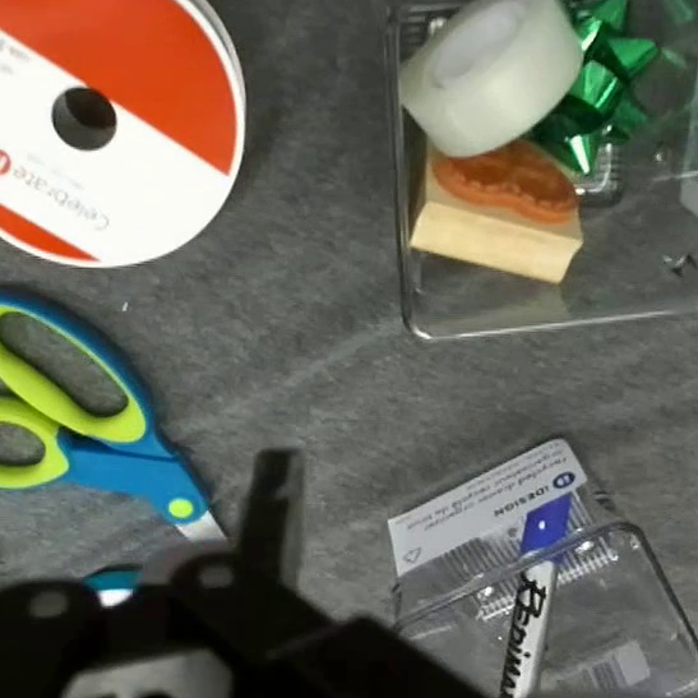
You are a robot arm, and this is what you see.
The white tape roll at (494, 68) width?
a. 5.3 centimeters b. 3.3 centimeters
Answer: a
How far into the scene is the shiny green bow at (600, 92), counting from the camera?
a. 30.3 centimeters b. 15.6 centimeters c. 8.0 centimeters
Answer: a
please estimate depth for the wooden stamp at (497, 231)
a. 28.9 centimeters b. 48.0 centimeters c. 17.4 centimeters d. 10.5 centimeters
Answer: a
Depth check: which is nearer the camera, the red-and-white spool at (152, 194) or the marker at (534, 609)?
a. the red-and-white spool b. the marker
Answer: a
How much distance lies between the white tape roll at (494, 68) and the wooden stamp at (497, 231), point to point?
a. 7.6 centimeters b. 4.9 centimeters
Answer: b
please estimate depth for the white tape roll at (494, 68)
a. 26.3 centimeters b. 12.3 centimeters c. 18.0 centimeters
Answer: a
